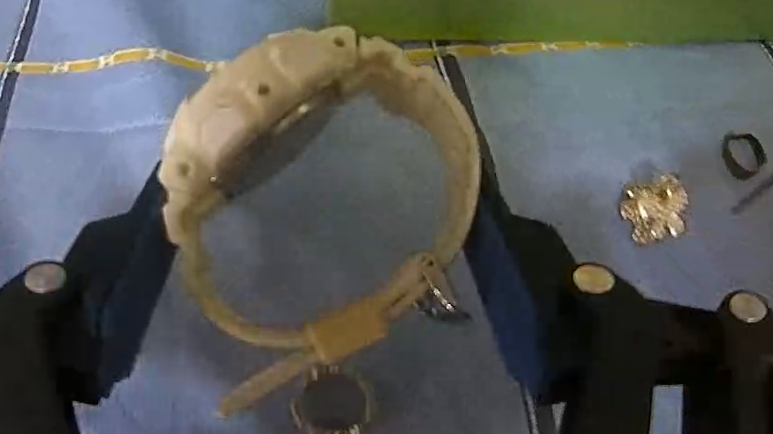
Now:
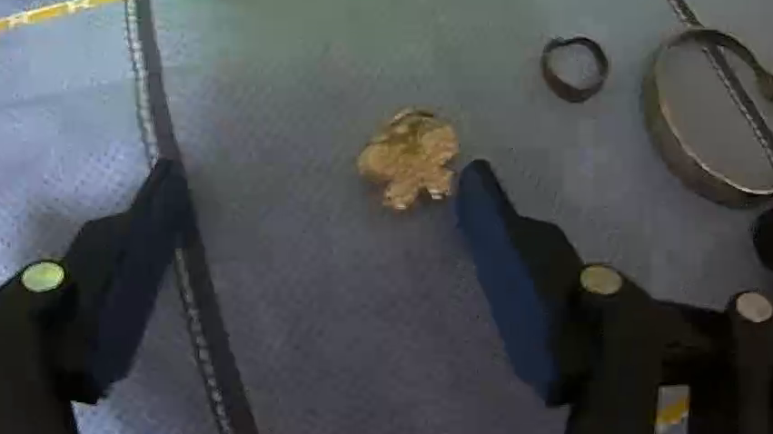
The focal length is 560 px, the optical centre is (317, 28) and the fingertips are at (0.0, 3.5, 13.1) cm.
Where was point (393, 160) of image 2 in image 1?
[653, 206]
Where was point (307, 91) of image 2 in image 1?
[579, 151]
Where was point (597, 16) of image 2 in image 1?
[756, 119]
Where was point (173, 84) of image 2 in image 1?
[491, 137]
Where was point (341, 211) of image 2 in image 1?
[610, 239]
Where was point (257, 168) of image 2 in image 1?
[552, 206]
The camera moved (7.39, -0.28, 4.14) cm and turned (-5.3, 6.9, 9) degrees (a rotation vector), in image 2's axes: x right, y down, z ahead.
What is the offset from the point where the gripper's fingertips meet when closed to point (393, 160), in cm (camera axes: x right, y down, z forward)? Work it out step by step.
In image 1: (653, 206)
Lens distortion: too large to triangulate
Depth ≈ 11.8 cm
Right of the camera = (x - centre x) * depth / focal length = (393 - 317) * 11.8 / 560 = 1.6 cm
Down from the camera = (y - centre y) * depth / focal length = (160 - 28) * 11.8 / 560 = 2.8 cm
Offset = (right, down, depth) - fingertips = (1.6, 2.8, 11.8) - (0.0, 3.5, 13.1) = (1.6, -0.7, -1.3) cm
Between the fingers? yes
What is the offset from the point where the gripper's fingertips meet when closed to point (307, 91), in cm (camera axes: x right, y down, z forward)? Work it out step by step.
In image 1: (579, 151)
Lens distortion: too large to triangulate
Depth ≈ 13.9 cm
Right of the camera = (x - centre x) * depth / focal length = (307 - 317) * 13.9 / 560 = -0.2 cm
Down from the camera = (y - centre y) * depth / focal length = (91 - 28) * 13.9 / 560 = 1.6 cm
Offset = (right, down, depth) - fingertips = (-0.2, 1.6, 13.9) - (0.0, 3.5, 13.1) = (-0.2, -1.9, 0.8) cm
Between the fingers? maybe
